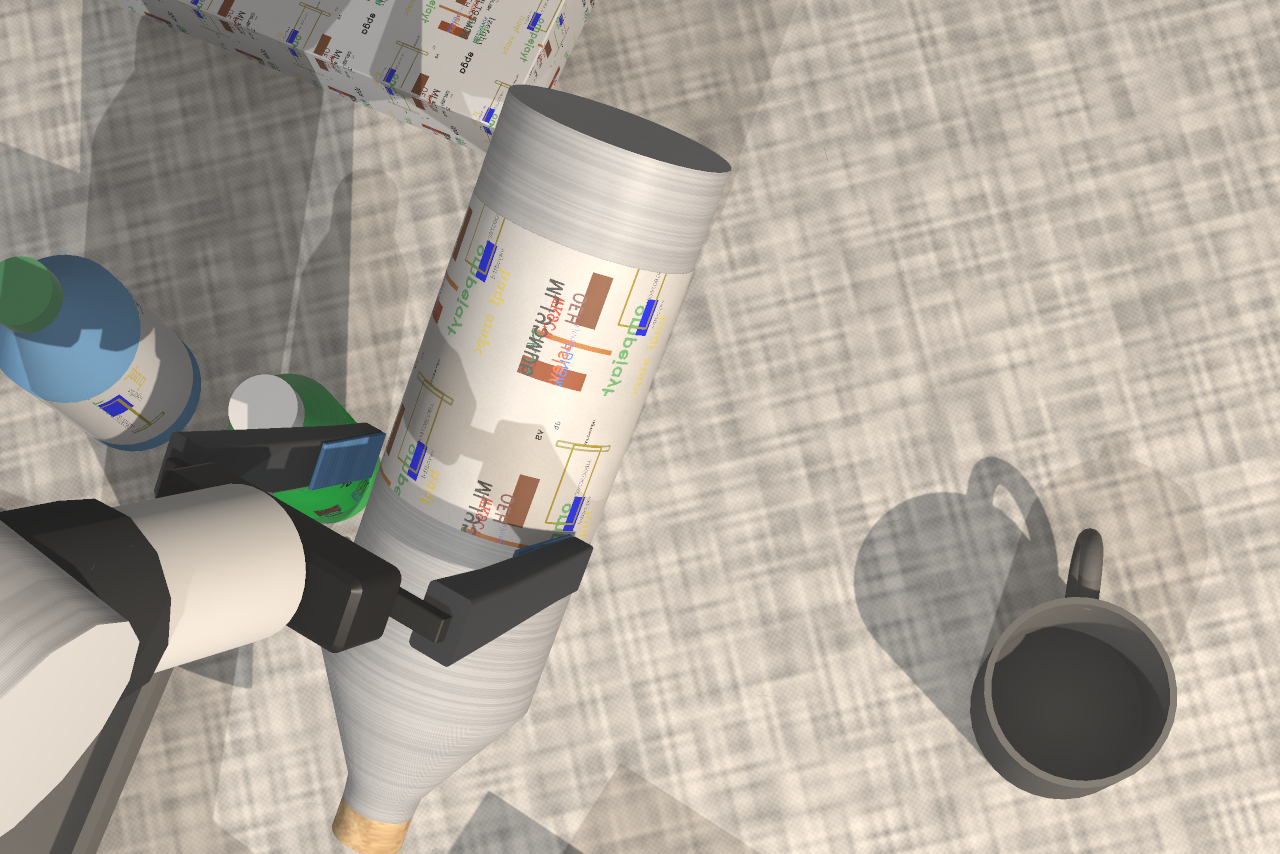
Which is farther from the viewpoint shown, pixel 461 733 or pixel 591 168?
pixel 461 733

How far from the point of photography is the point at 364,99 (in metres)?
1.068

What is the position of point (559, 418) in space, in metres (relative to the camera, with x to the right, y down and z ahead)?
(-0.030, -0.003, 0.786)

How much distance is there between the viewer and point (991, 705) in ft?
2.984

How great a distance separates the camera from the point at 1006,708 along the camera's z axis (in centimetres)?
98.4

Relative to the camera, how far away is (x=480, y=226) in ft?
2.573

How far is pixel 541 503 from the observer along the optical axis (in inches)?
31.41

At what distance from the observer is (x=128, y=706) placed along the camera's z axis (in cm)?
101.6

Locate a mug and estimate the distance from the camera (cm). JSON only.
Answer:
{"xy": [1074, 690], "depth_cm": 98.3}

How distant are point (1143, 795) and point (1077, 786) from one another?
3.51 inches

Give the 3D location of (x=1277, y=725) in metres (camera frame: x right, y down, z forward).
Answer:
(0.290, 0.136, 0.977)

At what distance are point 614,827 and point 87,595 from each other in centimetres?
46.2

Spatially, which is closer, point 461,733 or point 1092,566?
point 461,733

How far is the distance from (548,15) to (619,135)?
26.7cm

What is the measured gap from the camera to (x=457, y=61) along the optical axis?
102.6cm

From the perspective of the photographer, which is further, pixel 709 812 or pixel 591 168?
pixel 709 812

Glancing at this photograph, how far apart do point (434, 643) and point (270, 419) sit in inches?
8.99

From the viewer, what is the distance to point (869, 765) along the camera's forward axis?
0.986 meters
